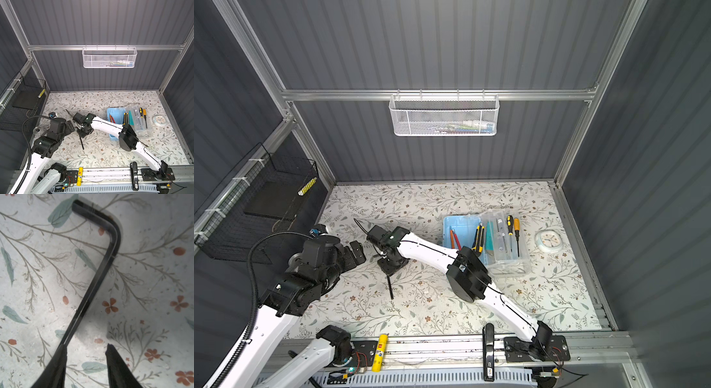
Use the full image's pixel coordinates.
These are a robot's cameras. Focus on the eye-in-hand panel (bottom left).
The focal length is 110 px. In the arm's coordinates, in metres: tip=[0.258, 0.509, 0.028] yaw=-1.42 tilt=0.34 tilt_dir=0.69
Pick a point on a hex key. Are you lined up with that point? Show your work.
Hex key: pixel (98, 278)
Where the gripper would land: (88, 339)
Gap right in the picture ≈ 0.009 m
Gap up in the picture ≈ 0.057 m
Picture right, in the arm's axes = (cos(yaw), sin(yaw)) = (cos(-1.42), sin(-1.42)) = (0.150, -0.989)
Picture up, in the arm's axes = (-sin(yaw), cos(yaw)) = (0.989, 0.150)
Move = gap right · picture right + gap up · picture up = 0.009 · (0.150, -0.989) + 0.057 · (0.989, 0.150) = (0.058, 0.000) m
Target = tip + move = (0.258, 0.509) + (0.058, 0.000) = (0.316, 0.509) m
Distance to move = √(0.058² + 0.000²) = 0.058 m
Lined up (within 0.02 m)? 0.058 ≥ 0.02, so no
